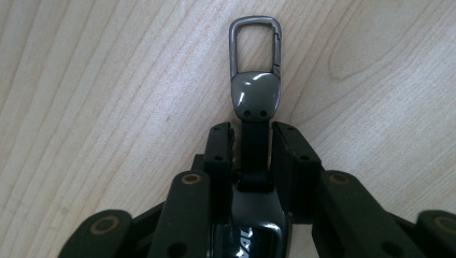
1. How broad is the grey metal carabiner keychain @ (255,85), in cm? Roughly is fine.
2
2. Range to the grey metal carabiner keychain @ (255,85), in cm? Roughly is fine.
8
